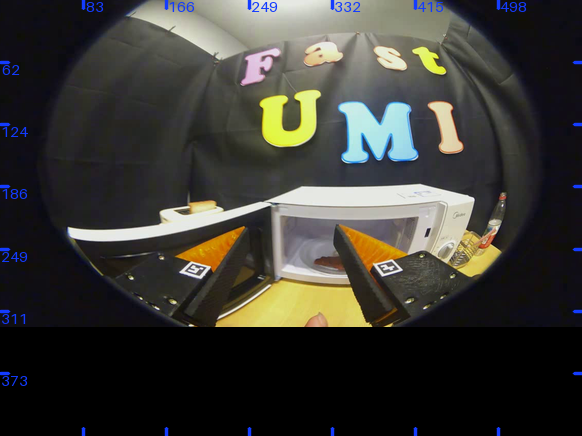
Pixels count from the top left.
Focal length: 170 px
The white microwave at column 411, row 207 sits 19 cm from the camera.
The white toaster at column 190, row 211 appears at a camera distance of 42 cm.
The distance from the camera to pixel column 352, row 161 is 64 cm.
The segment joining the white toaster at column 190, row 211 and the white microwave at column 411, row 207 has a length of 53 cm.
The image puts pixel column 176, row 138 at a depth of 81 cm.
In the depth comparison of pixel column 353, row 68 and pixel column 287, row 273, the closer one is pixel column 287, row 273.
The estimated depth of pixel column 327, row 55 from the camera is 76 cm.
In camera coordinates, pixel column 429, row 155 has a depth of 53 cm.
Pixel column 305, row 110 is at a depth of 74 cm.
